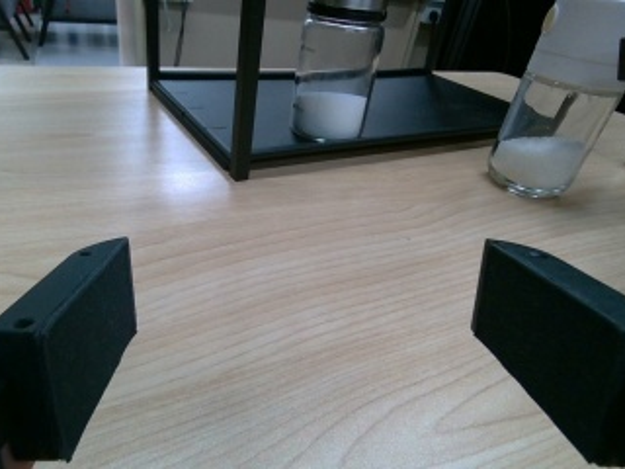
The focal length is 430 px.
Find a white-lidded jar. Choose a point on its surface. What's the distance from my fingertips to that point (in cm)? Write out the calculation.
Where the fingertips would meet: at (301, 262), depth ≈ 11.4 cm
White-lidded jar: at (571, 90), depth ≈ 26.6 cm
Ahead = object depth - fingertip depth = 26.6 - 11.4 = 15.2 cm
Right of the fingertips ≈ 18.4 cm
Down from the fingertips ≈ -9.8 cm
Total distance = sqrt(ahead^2 + right^2 + down^2) = sqrt(15.2^2 + 18.4^2 + (-9.8)^2) = 25.8 cm
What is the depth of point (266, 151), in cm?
28.4
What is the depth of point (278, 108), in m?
0.38
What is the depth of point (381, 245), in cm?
23.7
